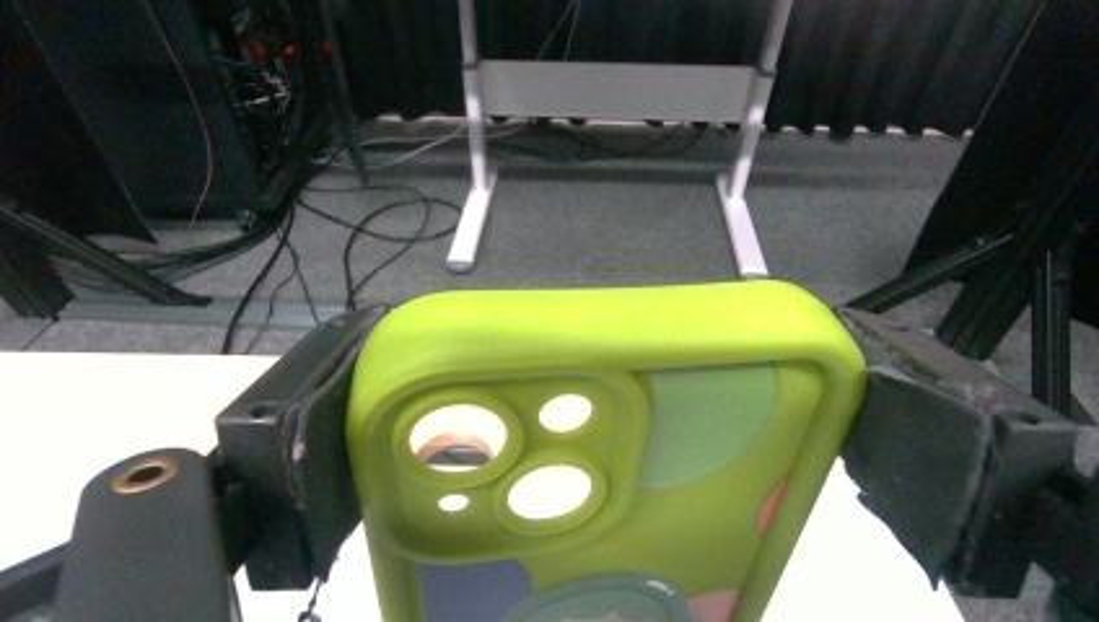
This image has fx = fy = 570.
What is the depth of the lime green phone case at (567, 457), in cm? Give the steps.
Physical size ≈ 6.9 cm
Endpoints: (354, 465), (838, 447)
Size in the image = √((838 - 354)² + (465 - 447)²) = 484 px
Depth = focal length × physical size / size in the image = 570 × 6.9 / 484 = 8.1 cm
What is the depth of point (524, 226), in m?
1.634
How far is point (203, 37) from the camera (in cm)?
119.9
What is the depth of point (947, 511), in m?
0.069
